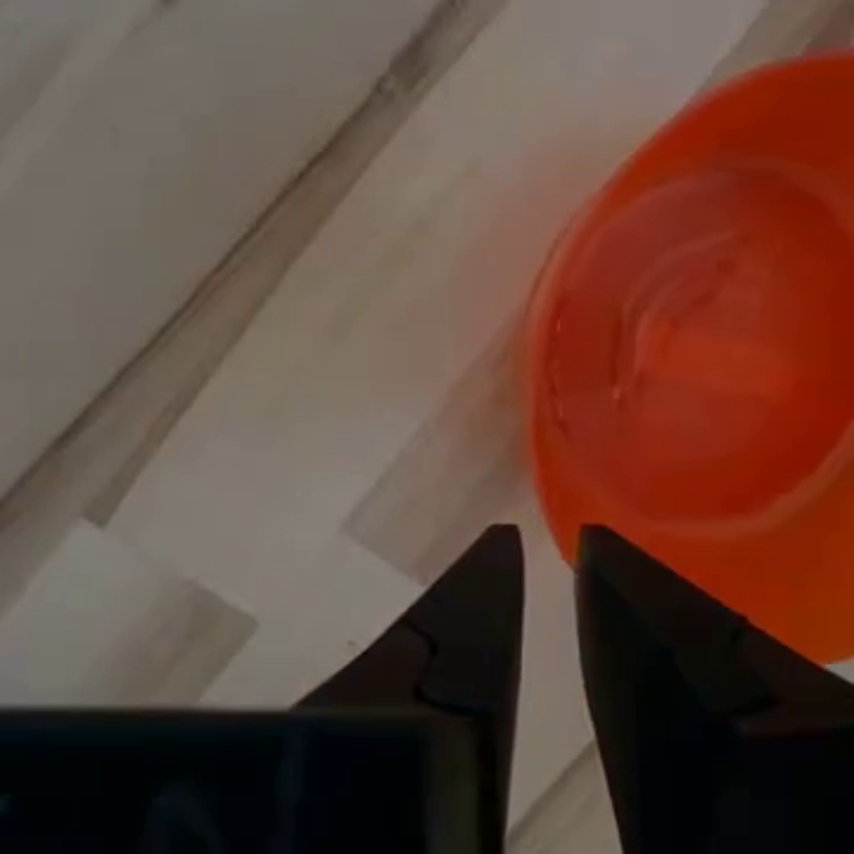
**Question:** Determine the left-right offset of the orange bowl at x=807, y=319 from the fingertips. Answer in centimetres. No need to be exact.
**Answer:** right: 7

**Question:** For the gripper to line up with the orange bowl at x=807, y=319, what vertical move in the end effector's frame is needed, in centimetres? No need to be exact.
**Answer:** up: 2

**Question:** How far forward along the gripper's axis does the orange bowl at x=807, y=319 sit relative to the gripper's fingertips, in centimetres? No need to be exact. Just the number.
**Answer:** 9

